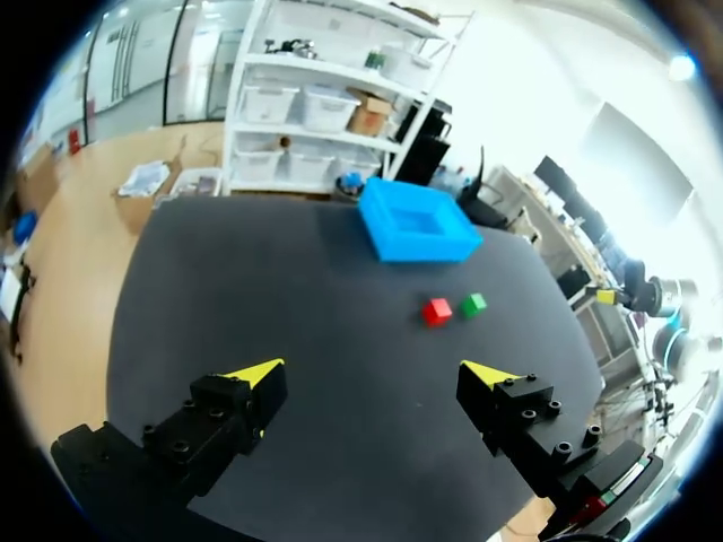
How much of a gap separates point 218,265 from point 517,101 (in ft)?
9.465

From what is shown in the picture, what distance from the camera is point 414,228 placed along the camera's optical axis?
20.26 inches

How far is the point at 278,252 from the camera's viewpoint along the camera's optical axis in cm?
33.9

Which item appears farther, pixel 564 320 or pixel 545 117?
pixel 545 117

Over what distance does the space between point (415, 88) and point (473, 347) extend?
4.885ft

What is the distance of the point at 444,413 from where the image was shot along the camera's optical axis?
277 mm

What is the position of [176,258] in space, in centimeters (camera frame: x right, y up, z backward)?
(-27.9, 2.6, -25.6)

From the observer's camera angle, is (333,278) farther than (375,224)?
No

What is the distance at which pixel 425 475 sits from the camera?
21.2 cm

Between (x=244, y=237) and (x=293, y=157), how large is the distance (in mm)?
1201

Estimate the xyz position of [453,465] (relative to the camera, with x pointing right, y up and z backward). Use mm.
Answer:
(109, -253, -229)

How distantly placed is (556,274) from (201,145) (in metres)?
4.409

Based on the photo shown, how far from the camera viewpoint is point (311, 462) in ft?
0.610

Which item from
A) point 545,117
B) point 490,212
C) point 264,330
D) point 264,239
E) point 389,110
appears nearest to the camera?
point 264,330

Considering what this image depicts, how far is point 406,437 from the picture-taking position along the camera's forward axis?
0.241 m

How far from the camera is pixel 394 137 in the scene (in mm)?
1644

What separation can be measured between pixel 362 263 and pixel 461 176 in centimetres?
219.2

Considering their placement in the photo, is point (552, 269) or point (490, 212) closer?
point (490, 212)

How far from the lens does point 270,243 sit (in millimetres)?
344

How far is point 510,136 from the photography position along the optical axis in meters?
1.983

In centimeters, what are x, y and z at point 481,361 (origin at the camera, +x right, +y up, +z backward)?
(18.7, -14.6, -35.7)

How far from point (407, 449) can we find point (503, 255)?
1.966 ft

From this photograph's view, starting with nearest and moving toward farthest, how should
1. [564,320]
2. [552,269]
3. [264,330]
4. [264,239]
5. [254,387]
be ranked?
[254,387] < [264,330] < [264,239] < [564,320] < [552,269]
